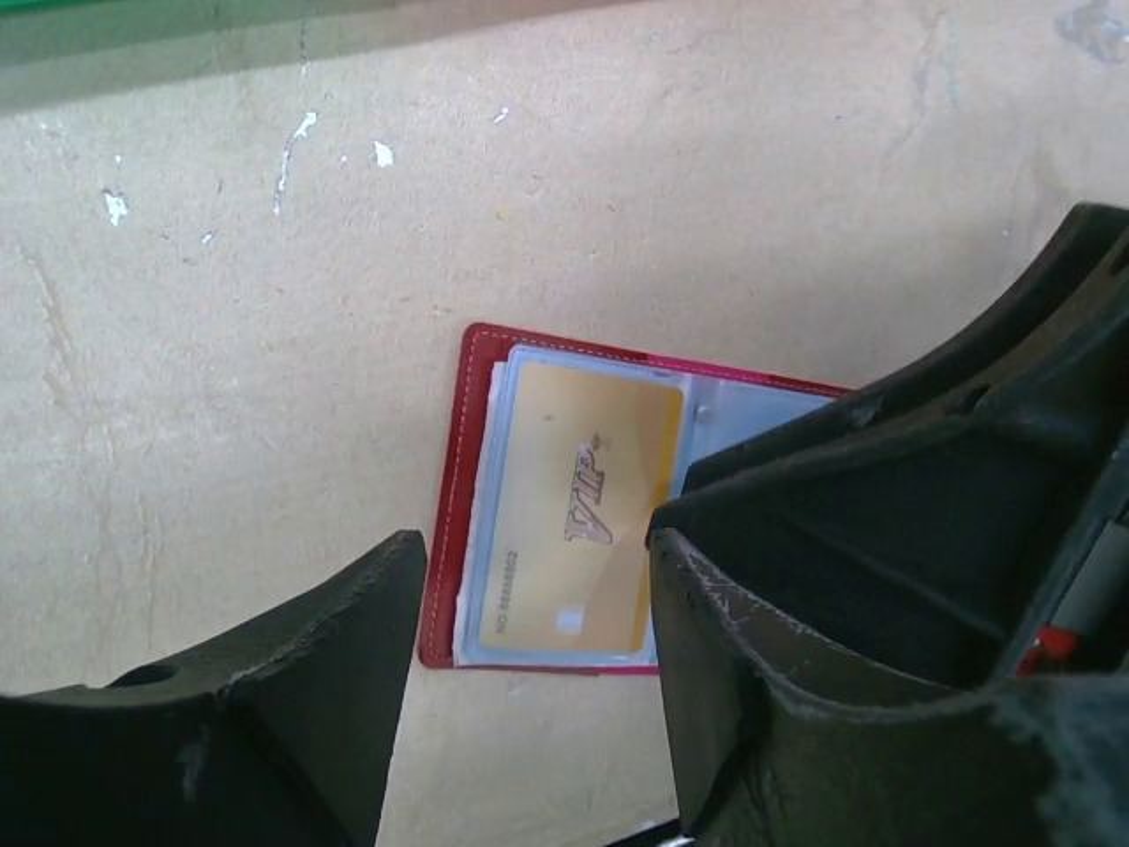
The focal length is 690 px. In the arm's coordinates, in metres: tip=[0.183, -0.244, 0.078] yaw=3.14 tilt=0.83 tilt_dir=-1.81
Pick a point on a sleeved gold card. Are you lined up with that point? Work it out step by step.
Sleeved gold card: pixel (583, 512)
Going straight down, the gripper lands at: (491, 505)
Error right in the picture ~ 0.029 m
Error up in the picture ~ -0.003 m
Picture right, in the arm's axes = (cos(yaw), sin(yaw)) = (cos(3.14), sin(3.14)) = (-1.000, 0.002)
Picture up, in the arm's axes = (-sin(yaw), cos(yaw)) = (-0.002, -1.000)
Move = error right * picture right + error up * picture up = 0.029 * (-1.000, 0.002) + (-0.003) * (-0.002, -1.000) = (-0.029, 0.003) m
New position = tip + move = (0.183, -0.244) + (-0.029, 0.003) = (0.154, -0.241) m
Length of the move = sqrt((-0.029)**2 + 0.003**2) = 0.029 m
Lined up (within 0.02 m)? 0.029 >= 0.02, so no
